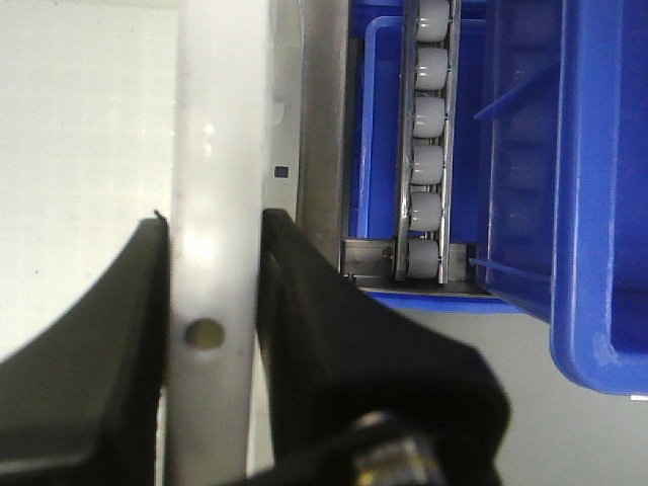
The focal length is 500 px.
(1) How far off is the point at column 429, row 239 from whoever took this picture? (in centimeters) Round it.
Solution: Looks like 36 centimeters.
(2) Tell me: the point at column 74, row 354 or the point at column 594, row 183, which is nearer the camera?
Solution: The point at column 74, row 354 is the nearer one.
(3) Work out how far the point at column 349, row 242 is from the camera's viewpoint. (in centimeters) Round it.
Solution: Maybe 36 centimeters.
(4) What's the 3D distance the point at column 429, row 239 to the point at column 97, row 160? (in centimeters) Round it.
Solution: Estimated: 22 centimeters.
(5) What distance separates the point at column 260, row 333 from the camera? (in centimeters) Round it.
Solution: Close to 10 centimeters.
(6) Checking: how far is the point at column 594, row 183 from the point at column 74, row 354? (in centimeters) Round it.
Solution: Looks like 18 centimeters.
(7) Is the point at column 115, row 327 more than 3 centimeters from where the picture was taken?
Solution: yes
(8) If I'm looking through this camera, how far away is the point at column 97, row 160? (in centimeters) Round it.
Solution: 29 centimeters, roughly.
